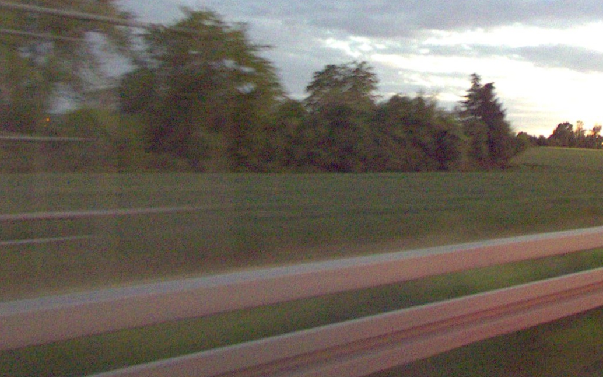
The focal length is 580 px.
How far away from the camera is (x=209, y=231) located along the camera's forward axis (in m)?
13.0

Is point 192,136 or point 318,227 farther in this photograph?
point 192,136

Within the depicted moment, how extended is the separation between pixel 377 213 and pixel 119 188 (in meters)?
9.51

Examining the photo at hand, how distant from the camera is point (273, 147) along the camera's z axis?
40751 millimetres

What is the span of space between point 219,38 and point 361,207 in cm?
2632

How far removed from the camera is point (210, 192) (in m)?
21.4

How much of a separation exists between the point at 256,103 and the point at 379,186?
613 inches

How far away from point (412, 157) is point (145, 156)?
21672 mm

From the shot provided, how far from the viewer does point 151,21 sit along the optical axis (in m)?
3.30

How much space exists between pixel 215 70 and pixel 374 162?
44.7 feet

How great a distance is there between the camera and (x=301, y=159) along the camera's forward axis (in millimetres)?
42138

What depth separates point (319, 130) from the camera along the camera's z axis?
4276 cm

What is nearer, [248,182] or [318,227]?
[318,227]

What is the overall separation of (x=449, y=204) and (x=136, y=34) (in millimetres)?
28524

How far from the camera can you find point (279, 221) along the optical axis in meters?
14.0

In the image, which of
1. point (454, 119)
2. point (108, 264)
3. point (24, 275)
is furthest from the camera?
point (454, 119)

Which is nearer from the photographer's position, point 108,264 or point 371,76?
point 108,264

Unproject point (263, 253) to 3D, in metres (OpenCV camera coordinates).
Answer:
(-0.81, 1.40, 13.27)

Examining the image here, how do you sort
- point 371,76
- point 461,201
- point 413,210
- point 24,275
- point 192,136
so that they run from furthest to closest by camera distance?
1. point 371,76
2. point 192,136
3. point 461,201
4. point 413,210
5. point 24,275

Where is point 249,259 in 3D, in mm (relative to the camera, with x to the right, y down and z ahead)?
(-1096, 1485, 13059)

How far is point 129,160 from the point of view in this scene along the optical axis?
35.0 metres

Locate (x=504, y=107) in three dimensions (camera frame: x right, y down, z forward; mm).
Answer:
(20386, -7810, 56060)

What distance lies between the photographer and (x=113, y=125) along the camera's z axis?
3374cm
